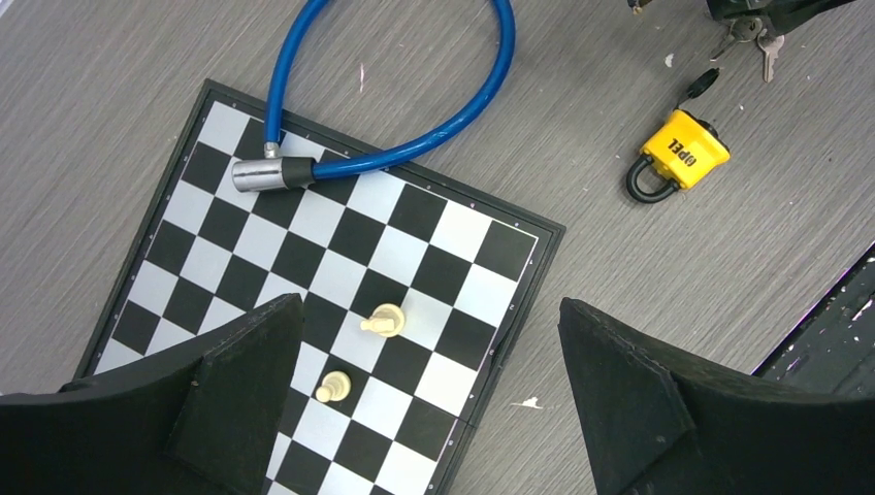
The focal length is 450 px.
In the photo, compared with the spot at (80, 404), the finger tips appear higher.
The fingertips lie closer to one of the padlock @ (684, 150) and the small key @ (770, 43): the padlock.
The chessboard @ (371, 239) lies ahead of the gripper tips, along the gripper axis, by 6 inches.
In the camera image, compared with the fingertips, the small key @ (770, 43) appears higher.
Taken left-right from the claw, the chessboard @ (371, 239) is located 2 inches left.
